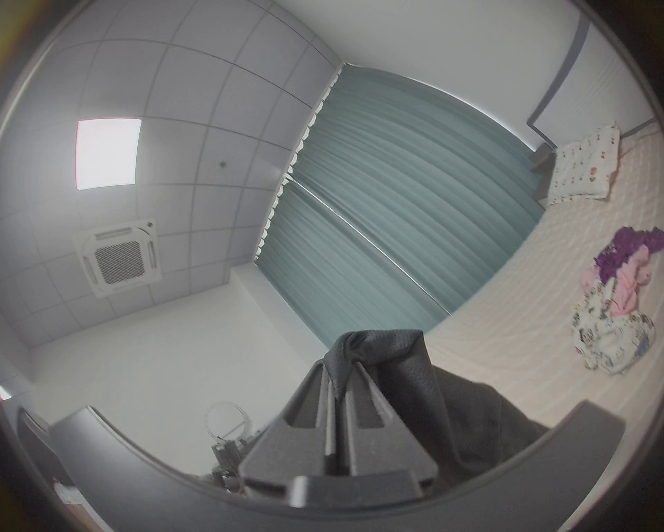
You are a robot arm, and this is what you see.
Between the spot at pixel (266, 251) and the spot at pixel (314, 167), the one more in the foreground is the spot at pixel (314, 167).
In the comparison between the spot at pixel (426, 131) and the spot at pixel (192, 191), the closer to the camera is the spot at pixel (426, 131).
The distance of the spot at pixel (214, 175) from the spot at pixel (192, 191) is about 0.3 m.
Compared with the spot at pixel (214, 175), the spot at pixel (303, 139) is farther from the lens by 0.4 m.
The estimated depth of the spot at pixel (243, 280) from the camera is 2.7 m.
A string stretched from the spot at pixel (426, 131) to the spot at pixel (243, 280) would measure 3.1 m.
